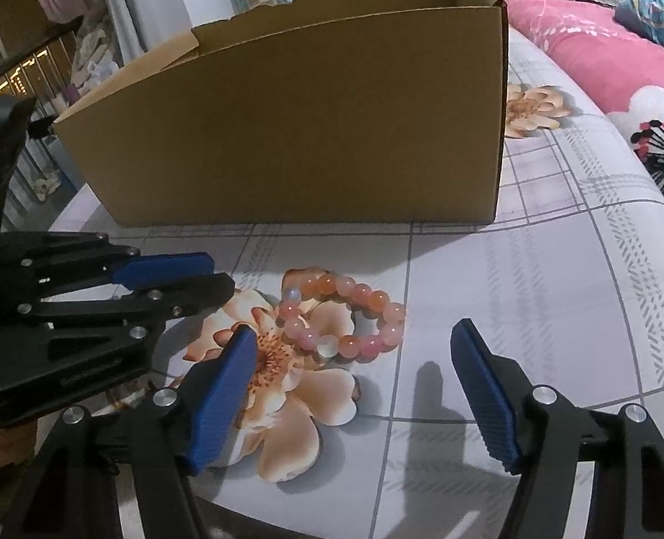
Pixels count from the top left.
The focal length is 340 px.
point [121, 246] observed depth:
166 millimeters
sensor-to-point [330, 314] distance:
157 millimeters
camera range gap point [394, 289] over point [277, 73]:
34 millimeters
direct distance point [630, 311]–point [394, 289]:
112 millimeters
camera-to-point [290, 108] distance:
142 millimeters
greater camera distance (point [385, 226], point [630, 311]):
point [385, 226]
point [290, 108] → point [121, 246] length:
117 millimeters
